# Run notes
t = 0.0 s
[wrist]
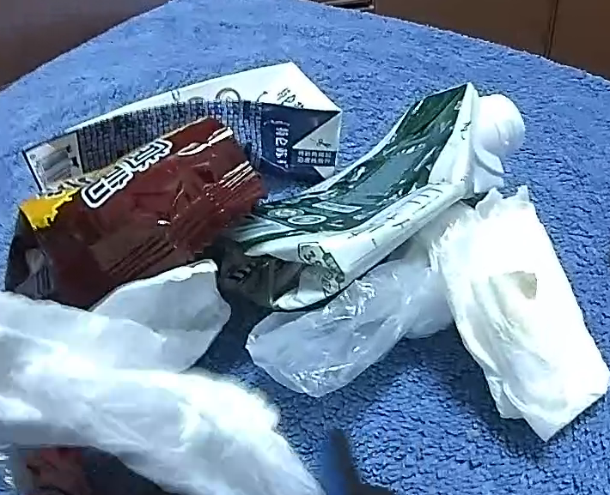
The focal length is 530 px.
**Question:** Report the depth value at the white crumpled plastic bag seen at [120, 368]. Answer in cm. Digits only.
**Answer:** 10.3

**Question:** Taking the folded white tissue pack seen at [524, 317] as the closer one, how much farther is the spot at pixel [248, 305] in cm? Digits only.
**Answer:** 4.1

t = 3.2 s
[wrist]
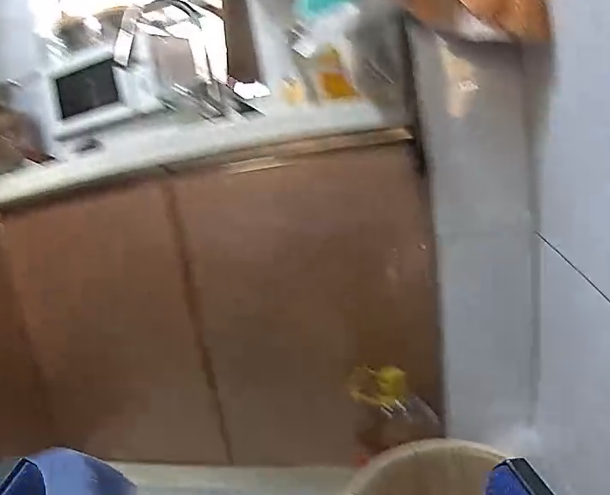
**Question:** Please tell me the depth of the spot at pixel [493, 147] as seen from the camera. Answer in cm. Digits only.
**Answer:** 68.2

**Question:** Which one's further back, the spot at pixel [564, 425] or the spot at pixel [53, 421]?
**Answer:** spot at pixel [53, 421]

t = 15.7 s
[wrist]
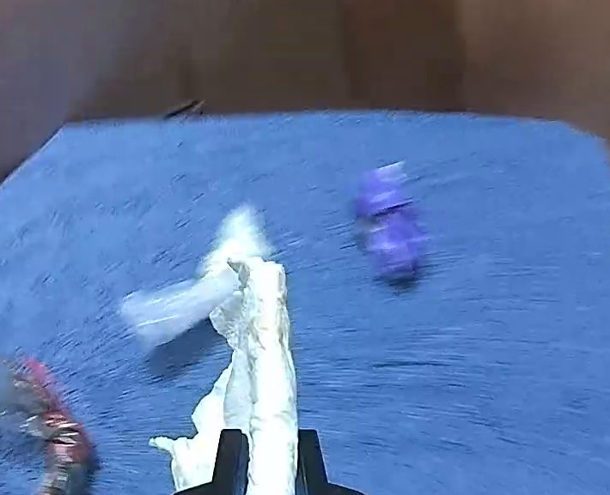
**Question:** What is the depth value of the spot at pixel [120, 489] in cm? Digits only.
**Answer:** 21.3

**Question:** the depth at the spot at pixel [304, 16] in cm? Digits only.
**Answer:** 75.6

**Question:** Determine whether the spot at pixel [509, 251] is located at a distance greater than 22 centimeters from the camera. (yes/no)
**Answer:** yes

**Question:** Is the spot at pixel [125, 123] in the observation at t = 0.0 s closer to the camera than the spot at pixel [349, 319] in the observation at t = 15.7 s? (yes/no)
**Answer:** yes

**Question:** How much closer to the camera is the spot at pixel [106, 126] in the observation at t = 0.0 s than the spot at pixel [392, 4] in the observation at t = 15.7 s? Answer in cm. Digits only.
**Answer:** 67.3

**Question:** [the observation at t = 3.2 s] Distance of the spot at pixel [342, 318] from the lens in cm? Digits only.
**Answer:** 97.3

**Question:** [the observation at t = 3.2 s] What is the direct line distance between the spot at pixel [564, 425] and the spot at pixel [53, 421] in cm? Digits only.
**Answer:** 113.4

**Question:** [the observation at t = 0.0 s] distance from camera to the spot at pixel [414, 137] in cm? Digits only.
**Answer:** 19.5

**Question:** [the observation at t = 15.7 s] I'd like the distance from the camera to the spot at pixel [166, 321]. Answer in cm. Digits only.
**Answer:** 25.9

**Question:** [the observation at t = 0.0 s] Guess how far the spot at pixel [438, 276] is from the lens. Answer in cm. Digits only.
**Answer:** 14.2

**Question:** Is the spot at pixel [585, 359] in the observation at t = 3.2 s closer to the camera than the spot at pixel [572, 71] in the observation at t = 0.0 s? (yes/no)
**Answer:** no

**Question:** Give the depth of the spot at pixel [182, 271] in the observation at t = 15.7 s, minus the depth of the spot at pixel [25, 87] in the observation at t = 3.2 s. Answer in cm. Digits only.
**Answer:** -122.4

